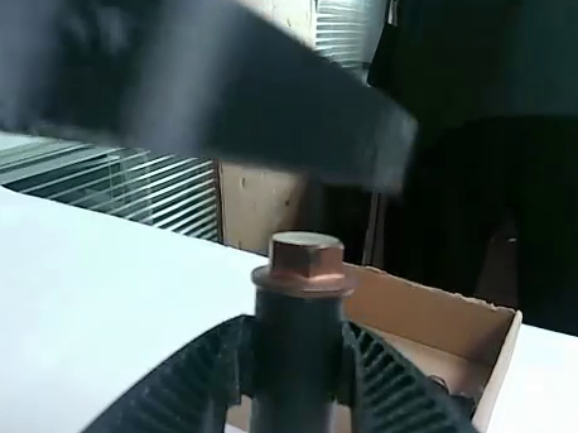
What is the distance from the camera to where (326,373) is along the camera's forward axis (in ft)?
0.422

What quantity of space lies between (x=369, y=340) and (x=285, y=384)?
22 mm

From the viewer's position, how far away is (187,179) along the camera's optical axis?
112.4cm

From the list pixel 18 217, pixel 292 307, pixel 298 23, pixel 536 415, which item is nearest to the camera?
pixel 292 307

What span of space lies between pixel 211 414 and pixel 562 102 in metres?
0.710

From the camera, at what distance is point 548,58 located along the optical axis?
0.682m

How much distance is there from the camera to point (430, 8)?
0.769m

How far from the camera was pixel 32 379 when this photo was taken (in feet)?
1.259

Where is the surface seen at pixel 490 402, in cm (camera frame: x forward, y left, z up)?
(31.5, -11.5, -10.6)

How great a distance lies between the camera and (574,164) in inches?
29.80

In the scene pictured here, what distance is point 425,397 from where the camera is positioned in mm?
102

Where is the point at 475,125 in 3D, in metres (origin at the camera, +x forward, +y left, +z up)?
(0.792, -0.260, 0.127)

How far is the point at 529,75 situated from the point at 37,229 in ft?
1.957

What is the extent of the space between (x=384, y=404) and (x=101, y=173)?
0.914 metres

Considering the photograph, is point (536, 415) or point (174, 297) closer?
point (536, 415)

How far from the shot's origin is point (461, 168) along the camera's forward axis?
2.718 feet

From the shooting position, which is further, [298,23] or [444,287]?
[298,23]

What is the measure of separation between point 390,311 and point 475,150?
1.473 feet

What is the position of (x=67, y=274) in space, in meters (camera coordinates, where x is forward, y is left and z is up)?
(0.523, 0.200, -0.053)

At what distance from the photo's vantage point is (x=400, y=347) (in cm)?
42.6

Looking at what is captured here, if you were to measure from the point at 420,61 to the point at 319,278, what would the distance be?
2.429 feet

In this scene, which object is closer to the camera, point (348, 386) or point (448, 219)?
point (348, 386)

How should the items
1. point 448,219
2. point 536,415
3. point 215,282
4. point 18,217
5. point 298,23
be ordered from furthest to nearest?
point 298,23, point 448,219, point 18,217, point 215,282, point 536,415
